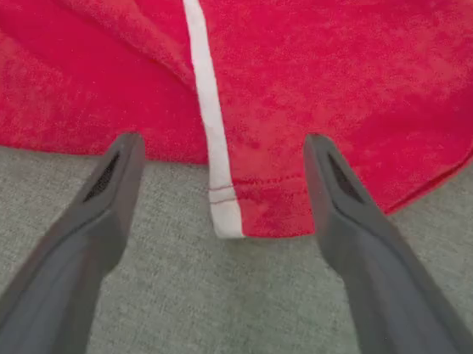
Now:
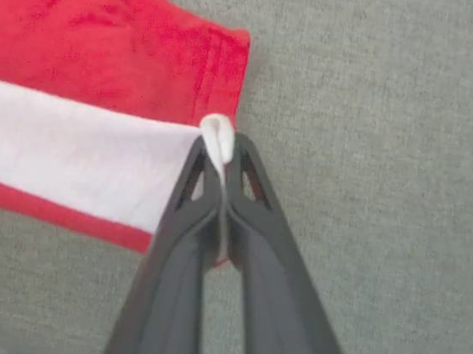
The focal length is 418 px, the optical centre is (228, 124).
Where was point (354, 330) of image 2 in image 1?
out of view
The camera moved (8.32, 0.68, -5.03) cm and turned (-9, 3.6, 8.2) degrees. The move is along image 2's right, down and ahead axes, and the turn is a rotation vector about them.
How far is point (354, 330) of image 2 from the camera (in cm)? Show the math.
Match in image 1: out of view, so can't triangulate
Depth by eye ≈ 18.8 cm
